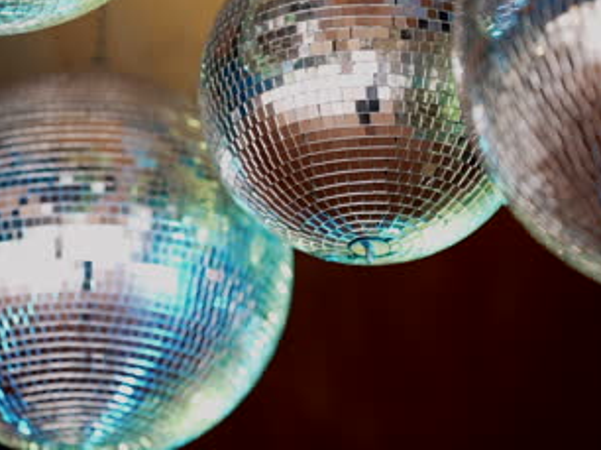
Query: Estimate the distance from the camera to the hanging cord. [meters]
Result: 1.68 metres.
